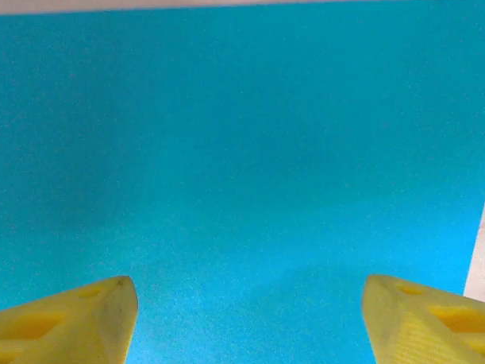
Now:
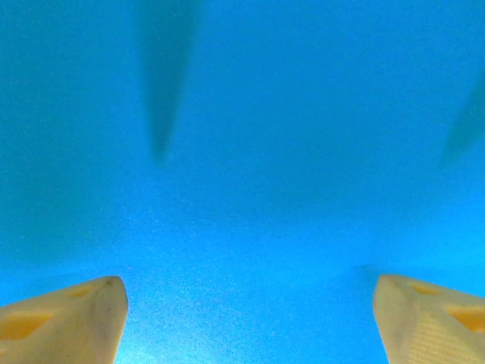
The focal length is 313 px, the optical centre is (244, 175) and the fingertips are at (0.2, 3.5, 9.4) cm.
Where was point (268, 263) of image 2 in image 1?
[266, 261]
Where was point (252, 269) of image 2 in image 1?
[252, 267]
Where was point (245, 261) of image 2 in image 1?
[247, 260]
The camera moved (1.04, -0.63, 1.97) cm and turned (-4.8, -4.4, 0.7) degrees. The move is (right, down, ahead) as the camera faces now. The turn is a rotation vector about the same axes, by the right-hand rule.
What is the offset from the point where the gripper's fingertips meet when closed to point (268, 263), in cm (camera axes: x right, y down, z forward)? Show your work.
Match in image 1: (266, 261)
Lens distortion: small
Without the rotation = (266, 261) rotated by (4.8, 4.4, -0.7) degrees = (291, 234)
Parallax in y = 234 - 263 = -29 px
Pixels from centre = 234 - 175 = 59 px
Depth = (focal length · move down - pixels from centre · move ahead) / parallax = (313 · (-0.63) - 59 · 1.97) / (-29) = (-197.19 - 116.23) / (-29) = -313.42 / (-29) = 10.8 cm
Right of the camera = (x - centre x) · depth / focal length = (268 - 244) · 10.8 / 313 = 0.8 cm
Down from the camera = (y - centre y) · depth / focal length = (263 - 175) · 10.8 / 313 = 3.0 cm
Offset = (right, down, depth) - fingertips = (0.8, 3.0, 10.8) - (0.2, 3.5, 9.4) = (0.6, -0.5, 1.4) cm
Would the fingertips close on that exact spot? no
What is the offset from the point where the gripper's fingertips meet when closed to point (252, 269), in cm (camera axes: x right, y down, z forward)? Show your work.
Match in image 1: (252, 267)
Lens distortion: small
Without the rotation = (252, 267) rotated by (4.8, 4.4, -0.7) degrees = (277, 239)
Parallax in y = 239 - 269 = -30 px
Pixels from centre = 239 - 175 = 64 px
Depth = (focal length · move down - pixels from centre · move ahead) / parallax = (313 · (-0.63) - 64 · 1.97) / (-30) = (-197.19 - 126.08) / (-30) = -323.27 / (-30) = 10.8 cm
Right of the camera = (x - centre x) · depth / focal length = (252 - 244) · 10.8 / 313 = 0.3 cm
Down from the camera = (y - centre y) · depth / focal length = (269 - 175) · 10.8 / 313 = 3.2 cm
Offset = (right, down, depth) - fingertips = (0.3, 3.2, 10.8) - (0.2, 3.5, 9.4) = (0.1, -0.3, 1.4) cm
Would the fingertips close on that exact spot? maybe
